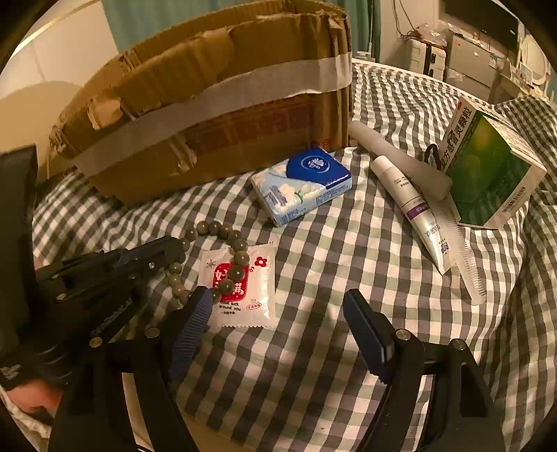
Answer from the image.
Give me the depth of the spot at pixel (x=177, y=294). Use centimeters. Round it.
~16 cm

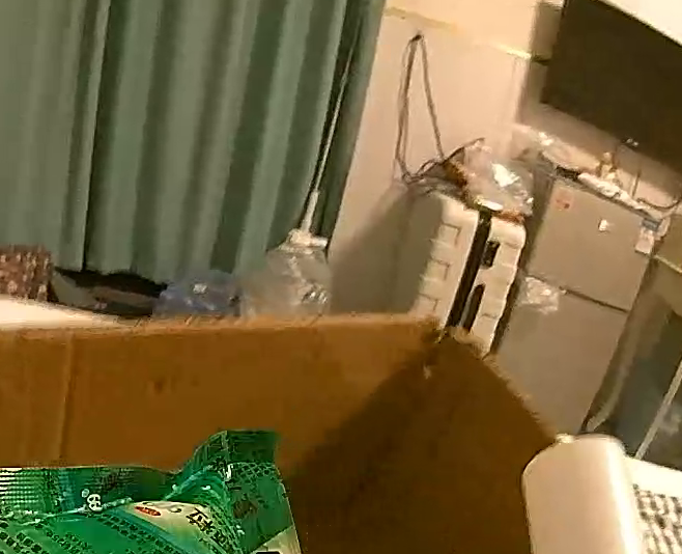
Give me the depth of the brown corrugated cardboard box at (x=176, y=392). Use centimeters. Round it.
~26 cm

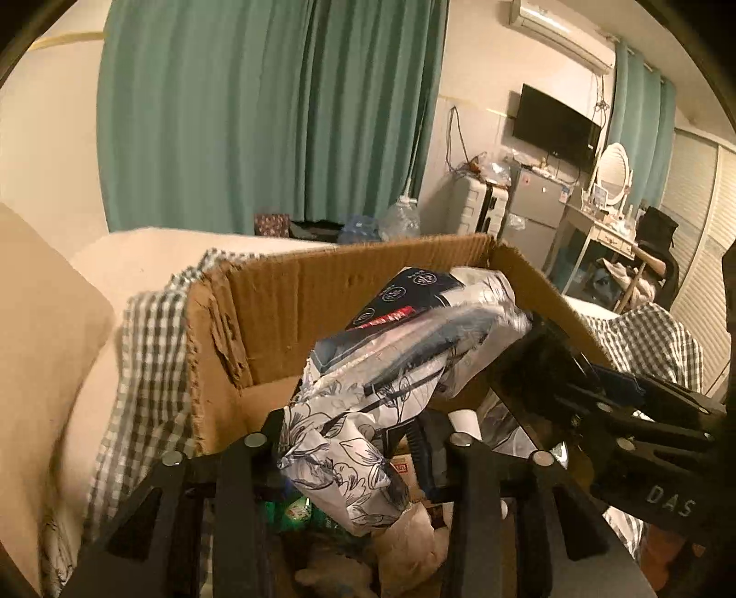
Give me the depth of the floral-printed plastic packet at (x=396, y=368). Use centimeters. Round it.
~9 cm

